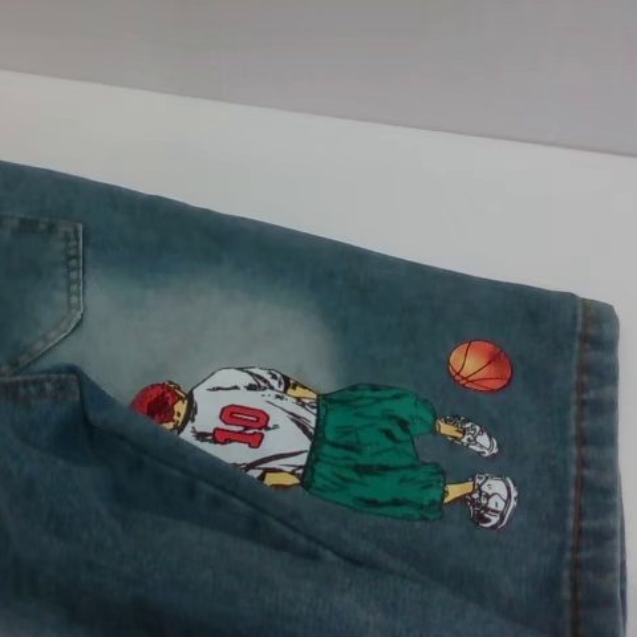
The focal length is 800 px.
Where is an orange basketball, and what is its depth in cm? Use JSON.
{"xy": [479, 365], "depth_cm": 35.3}
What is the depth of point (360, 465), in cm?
32.7
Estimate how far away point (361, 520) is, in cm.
31.1
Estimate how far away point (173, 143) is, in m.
0.459
